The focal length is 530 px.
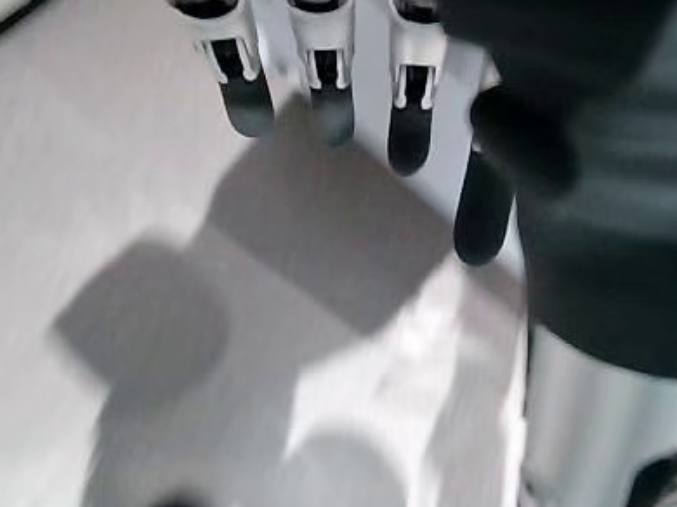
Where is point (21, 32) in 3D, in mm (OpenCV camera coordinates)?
(-358, -250, 634)

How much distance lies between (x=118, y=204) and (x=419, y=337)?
1.300ft

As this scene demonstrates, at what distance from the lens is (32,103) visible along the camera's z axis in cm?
62.6

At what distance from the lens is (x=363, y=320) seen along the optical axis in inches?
26.01

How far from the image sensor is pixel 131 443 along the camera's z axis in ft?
1.89

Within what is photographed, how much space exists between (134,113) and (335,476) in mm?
492

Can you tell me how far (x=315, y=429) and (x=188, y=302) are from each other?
0.21m

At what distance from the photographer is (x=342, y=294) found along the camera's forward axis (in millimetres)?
661

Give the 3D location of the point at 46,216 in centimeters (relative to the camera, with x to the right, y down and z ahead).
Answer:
(-32.3, -4.0, 60.7)

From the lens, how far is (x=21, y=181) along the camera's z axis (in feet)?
2.00

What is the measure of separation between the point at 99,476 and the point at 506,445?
48.4cm

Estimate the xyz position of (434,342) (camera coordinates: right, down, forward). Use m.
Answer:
(0.126, 0.117, 0.676)

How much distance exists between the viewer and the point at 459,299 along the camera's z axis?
69.4cm

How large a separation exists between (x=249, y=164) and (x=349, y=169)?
0.420 feet

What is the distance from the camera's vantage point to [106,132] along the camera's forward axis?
63.8cm

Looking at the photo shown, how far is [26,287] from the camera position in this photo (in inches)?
23.12

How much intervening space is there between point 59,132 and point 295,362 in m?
0.38

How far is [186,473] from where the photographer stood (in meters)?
0.58
